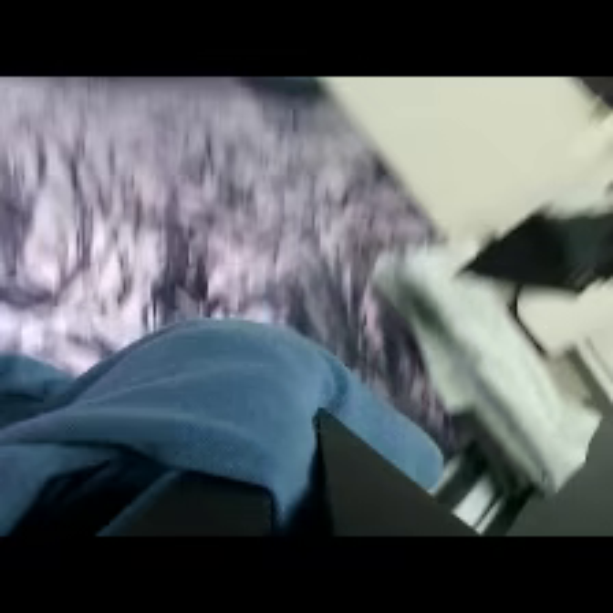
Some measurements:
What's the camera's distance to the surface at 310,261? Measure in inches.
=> About 31.0 inches
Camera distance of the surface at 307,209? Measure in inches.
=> About 33.0 inches
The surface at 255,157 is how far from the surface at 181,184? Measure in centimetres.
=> About 14.1 centimetres
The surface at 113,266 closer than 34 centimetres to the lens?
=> No
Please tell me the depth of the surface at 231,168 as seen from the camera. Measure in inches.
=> About 30.9 inches
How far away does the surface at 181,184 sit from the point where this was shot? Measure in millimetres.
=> About 724 millimetres
